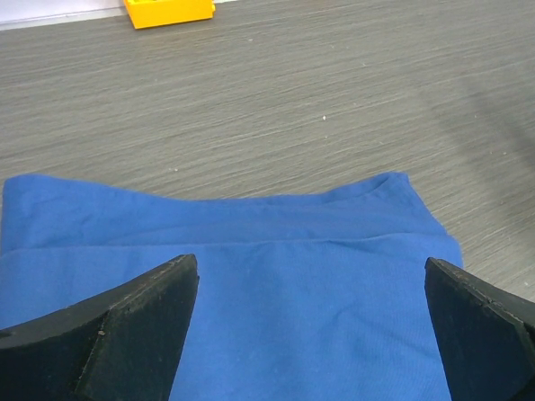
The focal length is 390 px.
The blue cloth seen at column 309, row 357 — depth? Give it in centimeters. 29.5 cm
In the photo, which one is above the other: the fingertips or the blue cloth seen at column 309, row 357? the fingertips
